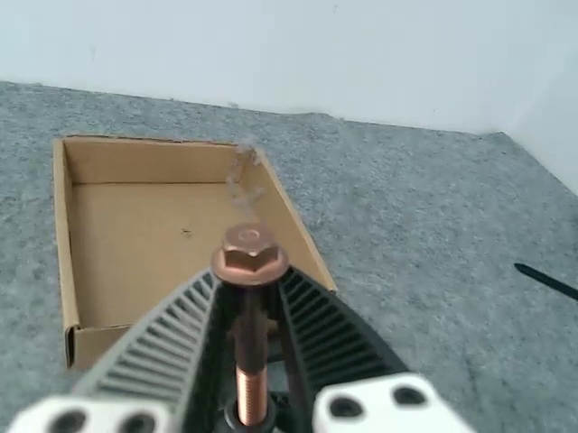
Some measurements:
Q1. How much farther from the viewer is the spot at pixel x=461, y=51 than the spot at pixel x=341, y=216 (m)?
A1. Close to 0.193 meters.

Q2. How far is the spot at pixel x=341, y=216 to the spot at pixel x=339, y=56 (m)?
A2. I get 0.243 meters.

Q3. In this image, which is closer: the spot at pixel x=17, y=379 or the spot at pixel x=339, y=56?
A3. It looks like the spot at pixel x=17, y=379 is nearer.

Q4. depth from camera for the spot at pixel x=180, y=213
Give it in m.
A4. Somewhere near 0.353 meters.

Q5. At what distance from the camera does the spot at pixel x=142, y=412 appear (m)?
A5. Looks like 0.071 meters.

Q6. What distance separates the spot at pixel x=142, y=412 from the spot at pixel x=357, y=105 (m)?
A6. My estimate is 0.600 meters.

